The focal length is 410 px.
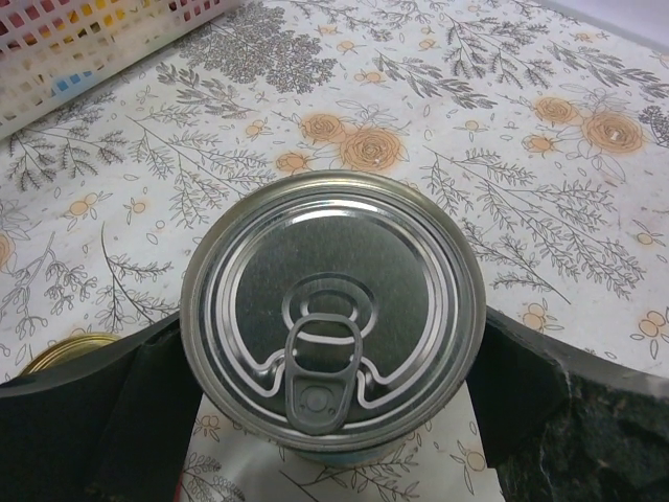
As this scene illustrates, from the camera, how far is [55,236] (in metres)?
0.261

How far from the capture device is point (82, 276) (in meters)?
0.246

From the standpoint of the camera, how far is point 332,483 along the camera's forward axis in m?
0.187

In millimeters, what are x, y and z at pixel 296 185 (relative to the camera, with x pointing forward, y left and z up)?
(130, 13, 22)

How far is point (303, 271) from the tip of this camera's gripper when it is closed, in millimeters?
36

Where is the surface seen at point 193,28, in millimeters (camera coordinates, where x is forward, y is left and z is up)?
(353, 126, 198)

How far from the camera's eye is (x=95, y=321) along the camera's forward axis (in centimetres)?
23.1

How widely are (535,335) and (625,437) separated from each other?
46 millimetres

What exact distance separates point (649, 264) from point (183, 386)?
0.256m

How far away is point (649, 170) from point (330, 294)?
0.267 meters

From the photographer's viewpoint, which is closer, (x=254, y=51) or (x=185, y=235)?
(x=185, y=235)

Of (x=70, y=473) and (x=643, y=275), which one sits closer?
(x=70, y=473)

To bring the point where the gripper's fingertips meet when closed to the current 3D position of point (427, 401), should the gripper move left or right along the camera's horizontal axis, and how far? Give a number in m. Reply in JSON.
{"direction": "right", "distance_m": 0.022}

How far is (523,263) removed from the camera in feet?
0.782

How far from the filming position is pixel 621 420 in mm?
62

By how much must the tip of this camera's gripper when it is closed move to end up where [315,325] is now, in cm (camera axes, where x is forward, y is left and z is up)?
(-4.0, 0.5, 0.0)

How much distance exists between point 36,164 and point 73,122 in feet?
0.146

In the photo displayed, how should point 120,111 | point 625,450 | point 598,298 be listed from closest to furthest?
point 625,450 → point 598,298 → point 120,111

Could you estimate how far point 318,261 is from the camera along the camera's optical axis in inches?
4.65

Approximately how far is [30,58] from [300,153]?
7.49 inches

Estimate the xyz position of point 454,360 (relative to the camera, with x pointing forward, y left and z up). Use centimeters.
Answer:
(10.3, -2.9, -2.6)

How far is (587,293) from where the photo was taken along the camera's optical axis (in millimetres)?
227

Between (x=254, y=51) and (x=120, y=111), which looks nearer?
(x=120, y=111)

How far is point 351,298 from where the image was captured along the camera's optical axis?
11.3cm

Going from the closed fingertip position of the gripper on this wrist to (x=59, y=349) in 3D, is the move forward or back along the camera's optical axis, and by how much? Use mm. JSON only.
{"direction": "forward", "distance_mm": 31}

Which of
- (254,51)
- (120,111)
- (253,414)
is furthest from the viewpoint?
(254,51)

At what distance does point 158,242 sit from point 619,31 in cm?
40.1
